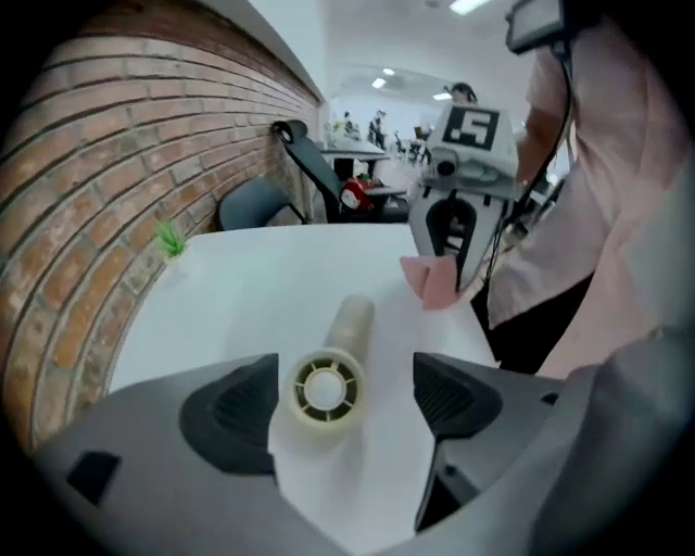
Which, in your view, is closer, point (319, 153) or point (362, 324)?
point (362, 324)

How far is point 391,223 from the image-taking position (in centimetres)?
96.5

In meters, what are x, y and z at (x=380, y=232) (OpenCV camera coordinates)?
(0.067, -0.090, 0.329)

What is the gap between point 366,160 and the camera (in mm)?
1134

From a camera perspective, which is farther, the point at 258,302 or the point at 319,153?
the point at 319,153

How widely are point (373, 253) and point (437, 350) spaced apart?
0.18 meters

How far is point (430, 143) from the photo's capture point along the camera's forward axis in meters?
0.13

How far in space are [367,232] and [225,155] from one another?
22.70 inches

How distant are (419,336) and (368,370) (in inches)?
3.04

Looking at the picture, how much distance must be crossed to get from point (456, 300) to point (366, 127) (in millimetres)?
4184

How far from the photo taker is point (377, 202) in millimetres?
893

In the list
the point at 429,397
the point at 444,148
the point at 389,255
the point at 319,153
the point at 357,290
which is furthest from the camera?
the point at 319,153

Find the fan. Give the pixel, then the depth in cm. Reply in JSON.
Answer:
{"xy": [324, 388], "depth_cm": 14.0}

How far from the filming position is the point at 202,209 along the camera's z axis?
14.06 inches

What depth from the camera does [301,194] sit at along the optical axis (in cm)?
143.3

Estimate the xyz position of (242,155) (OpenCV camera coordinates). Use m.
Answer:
(-0.433, -0.493, 0.505)

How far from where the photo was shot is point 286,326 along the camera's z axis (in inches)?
7.65

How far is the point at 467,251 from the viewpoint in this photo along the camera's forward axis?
5.10 inches
